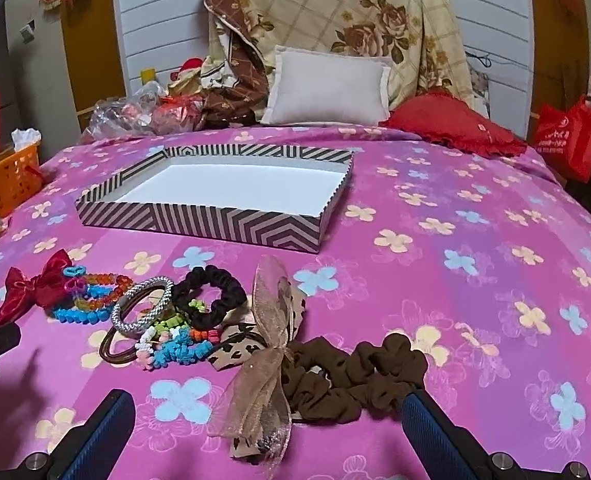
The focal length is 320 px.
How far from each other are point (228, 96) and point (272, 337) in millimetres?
1011

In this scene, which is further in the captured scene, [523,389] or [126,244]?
[126,244]

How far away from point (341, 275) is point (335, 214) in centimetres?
11.3

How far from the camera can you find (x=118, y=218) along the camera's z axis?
1.101 ft

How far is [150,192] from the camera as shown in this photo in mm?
434

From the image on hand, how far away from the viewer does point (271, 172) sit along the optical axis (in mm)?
467

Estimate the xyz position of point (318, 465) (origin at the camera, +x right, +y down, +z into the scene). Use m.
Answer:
(0.014, 0.108, 0.126)

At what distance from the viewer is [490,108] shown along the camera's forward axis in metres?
1.052

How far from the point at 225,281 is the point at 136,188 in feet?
1.043

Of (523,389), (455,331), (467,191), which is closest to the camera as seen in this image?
(523,389)

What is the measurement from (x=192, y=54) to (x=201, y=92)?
27.9cm

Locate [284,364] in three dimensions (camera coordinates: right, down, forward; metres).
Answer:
(-0.005, 0.061, 0.147)

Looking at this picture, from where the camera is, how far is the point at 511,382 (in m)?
0.160

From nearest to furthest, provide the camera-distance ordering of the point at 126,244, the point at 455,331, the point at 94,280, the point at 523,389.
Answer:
the point at 523,389 → the point at 455,331 → the point at 94,280 → the point at 126,244

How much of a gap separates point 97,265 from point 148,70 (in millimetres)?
1229

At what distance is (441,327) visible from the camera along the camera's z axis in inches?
8.13

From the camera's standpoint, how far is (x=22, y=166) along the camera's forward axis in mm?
502

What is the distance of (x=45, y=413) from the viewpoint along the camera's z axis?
13.5cm

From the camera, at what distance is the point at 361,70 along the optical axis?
100.3 cm

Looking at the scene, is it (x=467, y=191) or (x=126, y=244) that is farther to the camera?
(x=467, y=191)

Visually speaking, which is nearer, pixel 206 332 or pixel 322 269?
pixel 206 332

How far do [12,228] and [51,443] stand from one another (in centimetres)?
48.0

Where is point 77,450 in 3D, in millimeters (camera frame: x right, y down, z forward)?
(-57, 52, 54)
